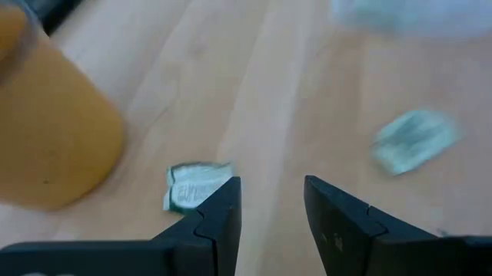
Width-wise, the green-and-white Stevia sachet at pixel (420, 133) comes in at 3 centimetres.
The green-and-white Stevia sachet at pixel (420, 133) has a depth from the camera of 16 centimetres.
